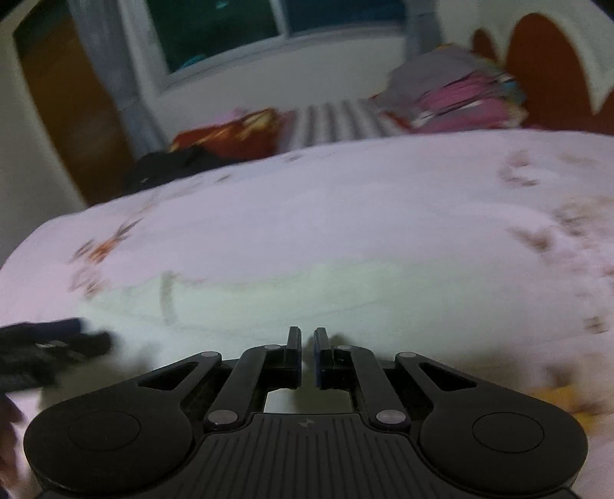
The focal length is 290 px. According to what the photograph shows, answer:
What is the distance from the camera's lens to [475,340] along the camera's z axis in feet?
0.521

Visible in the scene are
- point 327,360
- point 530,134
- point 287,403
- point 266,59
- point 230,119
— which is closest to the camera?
point 327,360

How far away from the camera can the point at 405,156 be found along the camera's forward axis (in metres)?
0.325

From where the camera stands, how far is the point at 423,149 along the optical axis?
0.330 m

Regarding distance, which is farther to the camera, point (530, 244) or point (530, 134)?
point (530, 134)

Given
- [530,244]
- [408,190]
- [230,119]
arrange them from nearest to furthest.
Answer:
[530,244]
[408,190]
[230,119]

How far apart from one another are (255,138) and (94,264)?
0.878m

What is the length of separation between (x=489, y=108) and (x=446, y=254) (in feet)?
3.584

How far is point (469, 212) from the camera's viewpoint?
239mm

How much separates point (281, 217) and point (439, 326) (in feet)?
0.615

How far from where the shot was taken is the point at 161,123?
1.614 metres

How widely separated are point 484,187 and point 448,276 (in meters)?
0.140

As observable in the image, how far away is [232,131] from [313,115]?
49.1 cm

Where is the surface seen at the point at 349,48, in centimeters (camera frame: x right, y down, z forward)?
(25.2, -129.8, 133.0)

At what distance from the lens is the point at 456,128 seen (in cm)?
91.2

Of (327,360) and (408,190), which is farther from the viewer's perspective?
(408,190)

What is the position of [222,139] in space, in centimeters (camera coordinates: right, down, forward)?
(-36.6, -55.1, 111.7)

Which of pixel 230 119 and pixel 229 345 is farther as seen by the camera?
pixel 230 119

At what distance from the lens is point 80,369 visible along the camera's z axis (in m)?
0.202

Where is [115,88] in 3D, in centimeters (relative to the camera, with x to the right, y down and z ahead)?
(-124.0, -115.7, 126.9)

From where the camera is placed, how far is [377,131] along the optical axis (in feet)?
3.521

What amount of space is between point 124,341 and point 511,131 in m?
0.582

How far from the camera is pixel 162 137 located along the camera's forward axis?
1.674m
